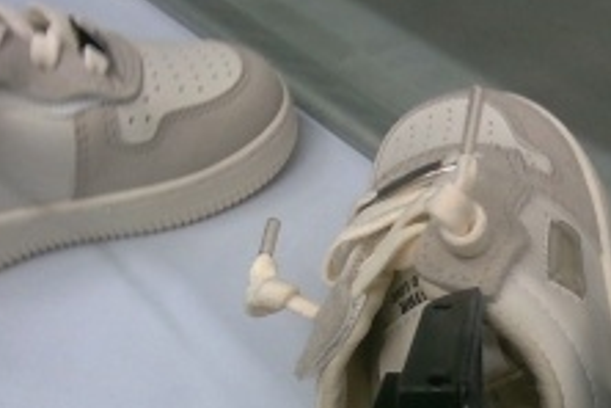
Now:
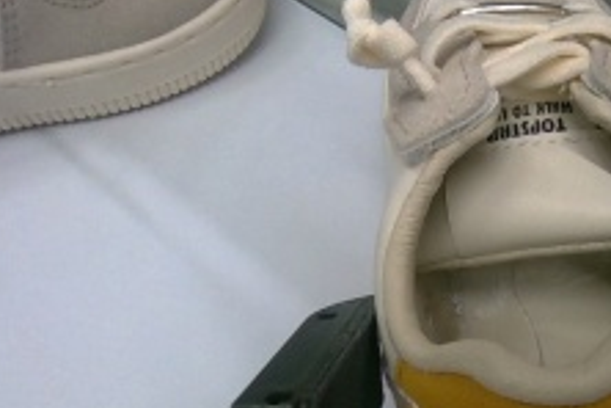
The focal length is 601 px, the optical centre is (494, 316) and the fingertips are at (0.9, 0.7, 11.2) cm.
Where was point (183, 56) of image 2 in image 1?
[221, 183]
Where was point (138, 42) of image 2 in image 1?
[186, 174]
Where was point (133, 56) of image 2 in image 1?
[180, 186]
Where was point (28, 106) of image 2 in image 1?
[90, 226]
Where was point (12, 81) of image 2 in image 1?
[79, 208]
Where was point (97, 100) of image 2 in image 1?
[146, 220]
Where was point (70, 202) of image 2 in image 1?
[113, 308]
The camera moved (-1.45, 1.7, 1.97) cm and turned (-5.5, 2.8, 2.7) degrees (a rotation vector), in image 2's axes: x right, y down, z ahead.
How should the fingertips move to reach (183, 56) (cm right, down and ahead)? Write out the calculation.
Same point in image 1: (221, 183)
Lens distortion: small
Without the rotation = (221, 183) rotated by (5.5, -2.8, -2.7) degrees = (169, 131)
Parallax in y = 131 - 56 = 75 px
Pixels from centre = 131 - 316 = -185 px
Depth = (focal length * move down - pixels from centre * move ahead) / parallax = (601 * 1.7 - (-185) * 1.97) / 75 = (1021.7 - (-364.45)) / 75 = 1386.15 / 75 = 18.5 cm
Right of the camera = (x - centre x) * depth / focal length = (183 - 494) * 18.5 / 601 = -9.6 cm
Down from the camera = (y - centre y) * depth / focal length = (56 - 316) * 18.5 / 601 = -8.0 cm
Offset = (right, down, depth) - fingertips = (-9.6, -8.0, 18.5) - (0.9, 0.7, 11.2) = (-10.5, -8.7, 7.3) cm
If I closed now, would that point be between the fingertips? no
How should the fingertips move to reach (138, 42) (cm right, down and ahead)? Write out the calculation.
Same point in image 1: (186, 174)
Lens distortion: small
Without the rotation = (186, 174) rotated by (5.5, -2.8, -2.7) degrees = (131, 123)
Parallax in y = 123 - 42 = 81 px
Pixels from centre = 123 - 316 = -193 px
Depth = (focal length * move down - pixels from centre * move ahead) / parallax = (601 * 1.7 - (-193) * 1.97) / 81 = (1021.7 - (-380.21)) / 81 = 1401.91 / 81 = 17.3 cm
Right of the camera ≈ -10.4 cm
Down from the camera ≈ -8.0 cm
Offset = (right, down, depth) - fingertips = (-10.4, -8.0, 17.3) - (0.9, 0.7, 11.2) = (-11.3, -8.7, 6.1) cm
If I closed now, would that point be between the fingertips? no
